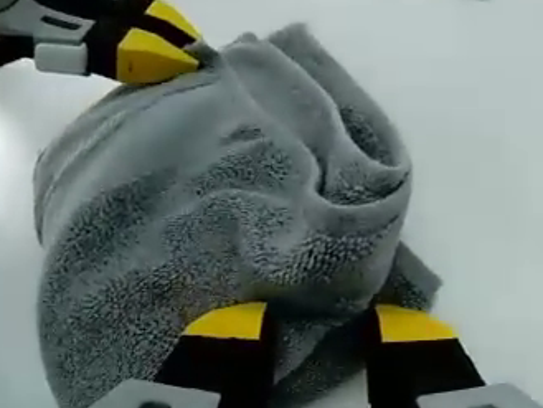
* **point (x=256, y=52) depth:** 17.6 cm.
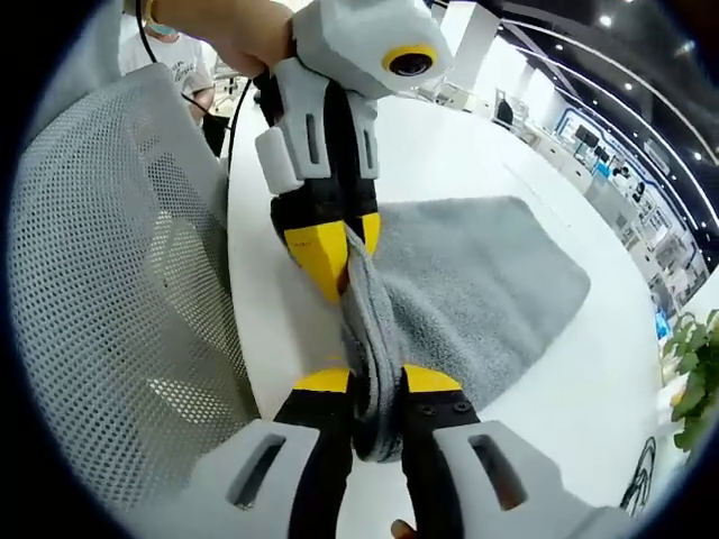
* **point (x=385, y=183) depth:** 27.5 cm.
